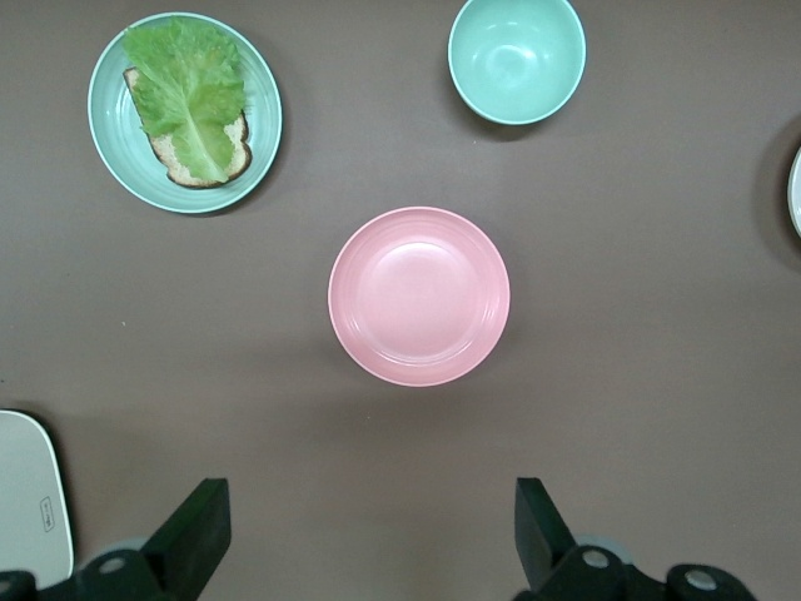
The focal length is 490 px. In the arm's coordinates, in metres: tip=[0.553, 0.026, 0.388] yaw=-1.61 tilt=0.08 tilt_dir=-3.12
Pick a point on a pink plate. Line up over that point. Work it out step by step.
Pink plate: pixel (418, 288)
Where the gripper would land: (394, 302)
Error right in the image ≈ 0.028 m
Error up in the image ≈ 0.015 m
Image right, in the arm's axes = (cos(yaw), sin(yaw)) = (cos(-1.61), sin(-1.61)) = (-0.039, -0.999)
Image up, in the arm's axes = (-sin(yaw), cos(yaw)) = (0.999, -0.039)
Move = error right × image right + error up × image up = 0.028 × (-0.039, -0.999) + 0.015 × (0.999, -0.039) = (0.014, -0.029) m
Goal = tip + move = (0.553, 0.026) + (0.014, -0.029) = (0.567, -0.003) m
Length of the move = √(0.014² + (-0.029)²) = 0.032 m
Lined up before moving (within 0.02 m)? 0.032 ≥ 0.02, so no
